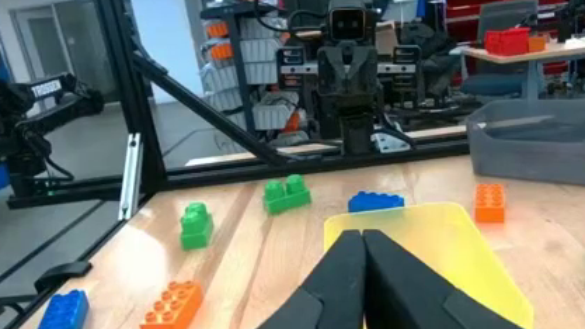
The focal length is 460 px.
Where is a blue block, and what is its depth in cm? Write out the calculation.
Position in the image: (62, 324)
Opposite edges: (46, 314), (83, 325)
Apparent size = √((83 − 46)² + (325 − 314)²) = 39 px
Physical size ≈ 3.7 cm
Depth = focal length × physical size / apparent size = 460 × 3.7 / 39 = 43.6 cm
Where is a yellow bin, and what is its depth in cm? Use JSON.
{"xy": [432, 229], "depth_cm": 42.0}
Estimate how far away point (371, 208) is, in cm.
54.3
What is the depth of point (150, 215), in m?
0.68
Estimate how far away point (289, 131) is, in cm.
298.8
